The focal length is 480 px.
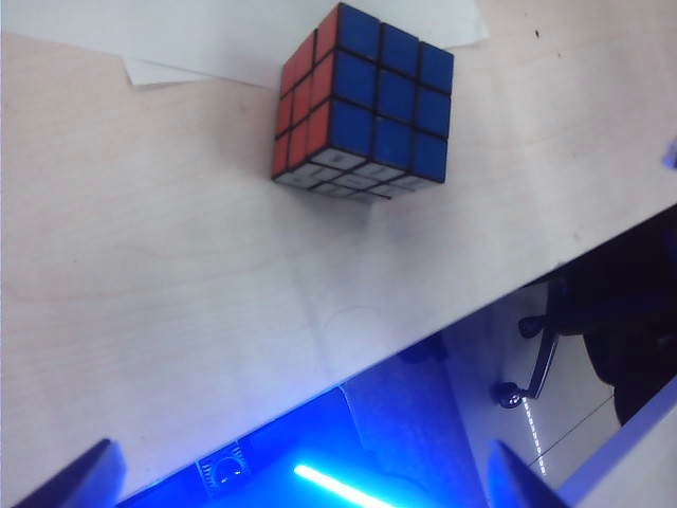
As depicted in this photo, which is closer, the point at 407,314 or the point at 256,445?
the point at 407,314

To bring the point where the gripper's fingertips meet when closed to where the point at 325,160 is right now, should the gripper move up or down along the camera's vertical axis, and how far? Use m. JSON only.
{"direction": "up", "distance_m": 0.075}

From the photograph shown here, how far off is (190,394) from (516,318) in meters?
1.20

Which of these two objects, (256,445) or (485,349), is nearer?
(256,445)

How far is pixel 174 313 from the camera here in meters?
0.20

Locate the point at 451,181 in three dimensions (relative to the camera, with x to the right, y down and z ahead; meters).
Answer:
(0.060, -0.043, 0.279)

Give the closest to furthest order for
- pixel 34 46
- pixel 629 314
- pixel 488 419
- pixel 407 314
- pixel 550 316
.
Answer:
1. pixel 34 46
2. pixel 407 314
3. pixel 629 314
4. pixel 550 316
5. pixel 488 419

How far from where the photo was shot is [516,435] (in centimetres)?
126.9

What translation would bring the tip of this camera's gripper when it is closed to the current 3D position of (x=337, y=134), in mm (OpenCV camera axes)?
(6, -82, 81)

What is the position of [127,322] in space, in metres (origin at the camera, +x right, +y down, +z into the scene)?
(-0.087, 0.026, 0.190)

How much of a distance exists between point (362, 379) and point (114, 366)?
2.910 ft

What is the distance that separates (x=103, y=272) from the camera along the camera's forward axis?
0.19 m

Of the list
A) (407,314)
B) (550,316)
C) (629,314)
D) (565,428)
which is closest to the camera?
(407,314)

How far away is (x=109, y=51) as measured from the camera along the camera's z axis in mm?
193

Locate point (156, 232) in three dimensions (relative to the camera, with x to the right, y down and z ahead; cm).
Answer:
(-7.8, -0.9, 19.7)

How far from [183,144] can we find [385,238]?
0.357 ft

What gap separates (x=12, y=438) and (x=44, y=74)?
5.25 inches

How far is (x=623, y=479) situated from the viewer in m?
0.34

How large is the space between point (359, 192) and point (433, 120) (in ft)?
0.16

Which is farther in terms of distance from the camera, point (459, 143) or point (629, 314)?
point (629, 314)

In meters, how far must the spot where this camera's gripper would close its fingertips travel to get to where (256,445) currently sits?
0.80

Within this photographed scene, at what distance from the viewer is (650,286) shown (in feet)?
2.65

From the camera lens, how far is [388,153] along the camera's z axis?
0.19m

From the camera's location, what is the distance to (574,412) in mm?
1390

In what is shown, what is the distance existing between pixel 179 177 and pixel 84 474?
14.4 centimetres

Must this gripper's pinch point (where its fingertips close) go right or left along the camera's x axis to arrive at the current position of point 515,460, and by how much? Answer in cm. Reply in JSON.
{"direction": "right", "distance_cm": 3.9}

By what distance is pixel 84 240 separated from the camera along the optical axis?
0.605ft
